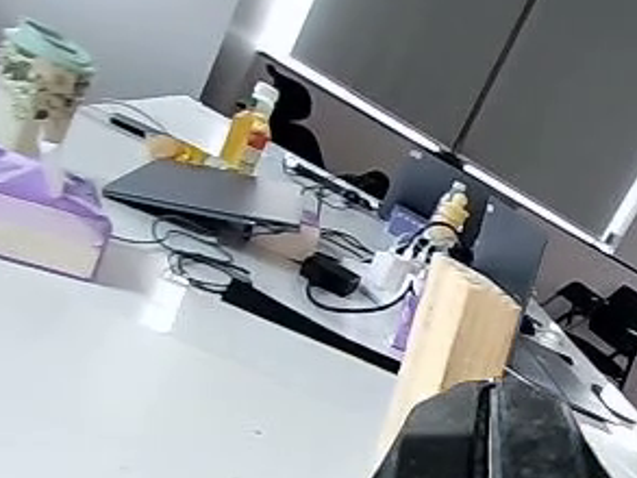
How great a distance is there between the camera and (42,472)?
0.39 meters

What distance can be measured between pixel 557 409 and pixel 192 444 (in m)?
0.43

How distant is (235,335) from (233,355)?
4.5 centimetres

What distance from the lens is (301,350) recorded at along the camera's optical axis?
724 mm

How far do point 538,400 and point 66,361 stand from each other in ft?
1.58

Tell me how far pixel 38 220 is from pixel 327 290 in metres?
0.43

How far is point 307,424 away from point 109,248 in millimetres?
310

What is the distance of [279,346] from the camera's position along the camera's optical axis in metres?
0.71

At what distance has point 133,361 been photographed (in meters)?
0.55

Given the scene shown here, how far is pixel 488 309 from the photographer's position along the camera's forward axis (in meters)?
0.18

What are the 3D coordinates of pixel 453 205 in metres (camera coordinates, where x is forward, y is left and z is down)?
(1.594, -0.320, -0.085)

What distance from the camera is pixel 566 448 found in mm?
67

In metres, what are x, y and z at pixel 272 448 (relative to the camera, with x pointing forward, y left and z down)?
(0.509, 0.037, 0.160)

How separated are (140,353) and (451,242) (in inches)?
41.54

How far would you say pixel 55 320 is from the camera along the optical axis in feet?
1.85

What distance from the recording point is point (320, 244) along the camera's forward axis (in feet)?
4.04

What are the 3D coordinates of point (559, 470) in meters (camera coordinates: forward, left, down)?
(0.064, -0.025, 0.024)

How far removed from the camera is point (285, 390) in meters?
0.62

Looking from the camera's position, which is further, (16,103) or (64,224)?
(16,103)
